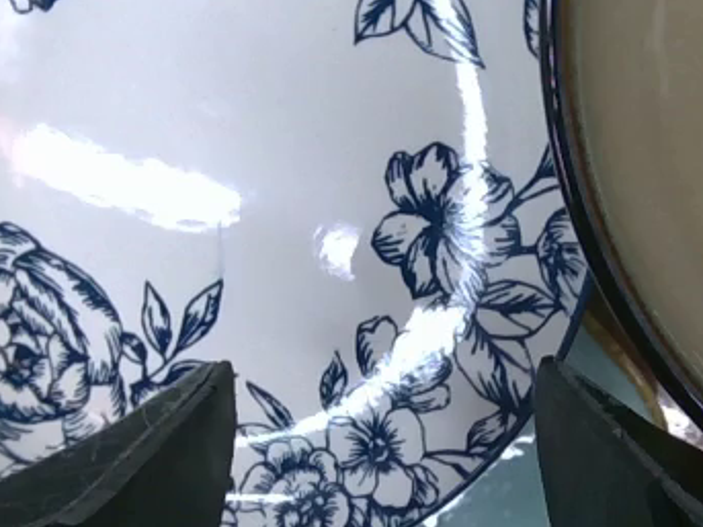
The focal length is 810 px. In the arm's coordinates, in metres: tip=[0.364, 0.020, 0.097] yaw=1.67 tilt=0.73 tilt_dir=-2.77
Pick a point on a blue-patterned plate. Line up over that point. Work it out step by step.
Blue-patterned plate: pixel (148, 74)
Where the gripper would land: (428, 323)
Error right in the image ≈ -0.071 m
Error up in the image ≈ 0.058 m
Image right, in the arm's axes = (cos(yaw), sin(yaw)) = (cos(1.67), sin(1.67)) = (-0.099, 0.995)
Image up, in the arm's axes = (-sin(yaw), cos(yaw)) = (-0.995, -0.099)
Move = error right * image right + error up * image up = -0.071 * (-0.099, 0.995) + 0.058 * (-0.995, -0.099) = (-0.051, -0.076) m
Goal = tip + move = (0.364, 0.020) + (-0.051, -0.076) = (0.313, -0.056) m
Distance to move = sqrt((-0.051)^2 + (-0.076)^2) = 0.092 m
Lined up already (within 0.02 m)? 0.092 >= 0.02, so no
